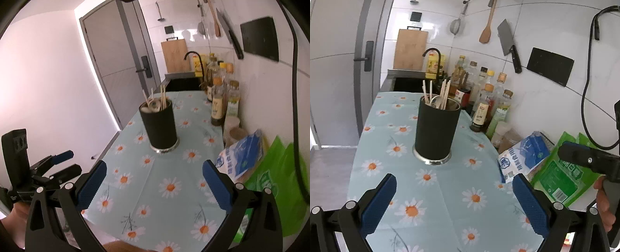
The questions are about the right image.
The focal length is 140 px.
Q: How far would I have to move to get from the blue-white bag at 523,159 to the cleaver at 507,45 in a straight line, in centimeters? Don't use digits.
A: Forty-six centimetres.
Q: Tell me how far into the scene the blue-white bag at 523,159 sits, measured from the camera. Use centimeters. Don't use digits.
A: Forty-one centimetres.
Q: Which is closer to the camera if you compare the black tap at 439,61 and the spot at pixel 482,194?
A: The spot at pixel 482,194.
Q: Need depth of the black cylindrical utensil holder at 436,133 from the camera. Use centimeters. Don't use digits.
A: Thirty-five centimetres.
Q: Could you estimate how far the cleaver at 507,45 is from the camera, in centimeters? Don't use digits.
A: Fifty-four centimetres.
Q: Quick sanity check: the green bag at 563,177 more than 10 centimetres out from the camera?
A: Yes.
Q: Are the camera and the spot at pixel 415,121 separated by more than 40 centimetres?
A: Yes.
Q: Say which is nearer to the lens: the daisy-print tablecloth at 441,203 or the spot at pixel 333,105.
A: The daisy-print tablecloth at 441,203.
